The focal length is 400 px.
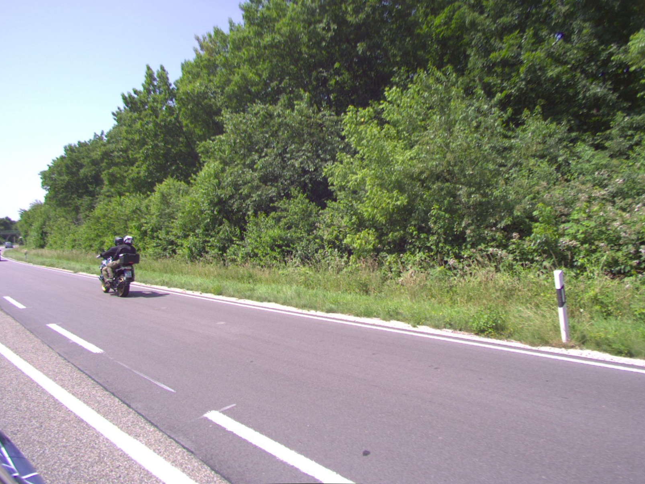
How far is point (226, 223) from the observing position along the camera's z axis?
852 inches

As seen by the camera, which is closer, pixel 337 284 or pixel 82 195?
pixel 337 284

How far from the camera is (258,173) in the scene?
1927cm

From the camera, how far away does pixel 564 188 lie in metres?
11.6

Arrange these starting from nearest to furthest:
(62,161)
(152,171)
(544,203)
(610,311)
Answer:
(610,311) < (544,203) < (152,171) < (62,161)

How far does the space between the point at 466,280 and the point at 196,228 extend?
1666 cm

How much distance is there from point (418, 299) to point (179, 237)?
17923mm

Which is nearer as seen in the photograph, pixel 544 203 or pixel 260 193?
pixel 544 203

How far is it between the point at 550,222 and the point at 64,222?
7132 cm

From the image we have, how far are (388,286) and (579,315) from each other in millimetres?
4076

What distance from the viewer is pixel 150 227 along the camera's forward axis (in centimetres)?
2554

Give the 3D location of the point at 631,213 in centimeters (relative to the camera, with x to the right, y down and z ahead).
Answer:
(728, -66, 963)

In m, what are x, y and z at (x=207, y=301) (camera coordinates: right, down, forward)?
(-2.98, 1.50, 10.34)

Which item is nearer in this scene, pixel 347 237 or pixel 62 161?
pixel 347 237

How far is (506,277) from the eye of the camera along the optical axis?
847 centimetres

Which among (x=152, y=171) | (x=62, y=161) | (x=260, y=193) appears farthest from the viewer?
(x=62, y=161)

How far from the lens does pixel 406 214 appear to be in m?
13.4

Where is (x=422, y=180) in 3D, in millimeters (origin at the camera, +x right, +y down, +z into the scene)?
(3286, -1967, 13331)

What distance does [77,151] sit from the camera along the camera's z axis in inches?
2975

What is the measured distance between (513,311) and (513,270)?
2.62 m

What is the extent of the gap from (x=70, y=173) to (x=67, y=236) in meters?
32.3

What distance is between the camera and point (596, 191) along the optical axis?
34.9 feet

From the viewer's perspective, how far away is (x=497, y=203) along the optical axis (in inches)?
426
